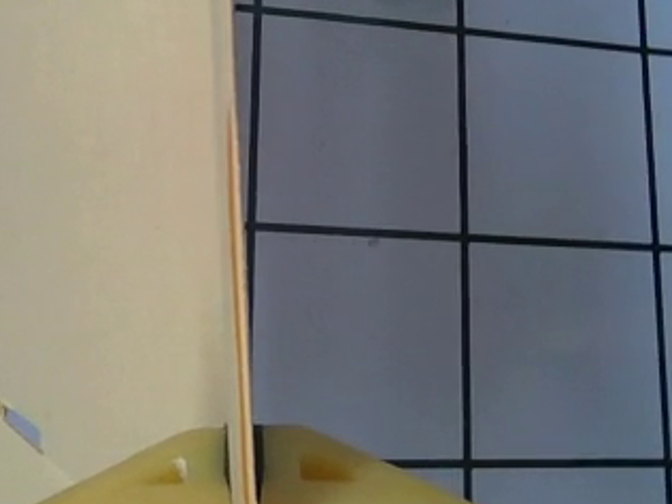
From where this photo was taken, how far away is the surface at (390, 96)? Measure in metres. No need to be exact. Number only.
0.39
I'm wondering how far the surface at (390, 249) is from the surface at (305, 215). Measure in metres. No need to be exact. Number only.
0.04
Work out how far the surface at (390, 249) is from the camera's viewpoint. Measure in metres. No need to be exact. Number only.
0.39
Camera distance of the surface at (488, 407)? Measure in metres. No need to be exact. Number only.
0.39
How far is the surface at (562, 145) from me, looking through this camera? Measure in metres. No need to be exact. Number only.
0.42
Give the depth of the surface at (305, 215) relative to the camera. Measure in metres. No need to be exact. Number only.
0.37
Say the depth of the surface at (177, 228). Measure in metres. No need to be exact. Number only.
0.11
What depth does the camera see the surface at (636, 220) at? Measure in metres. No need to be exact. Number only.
0.43
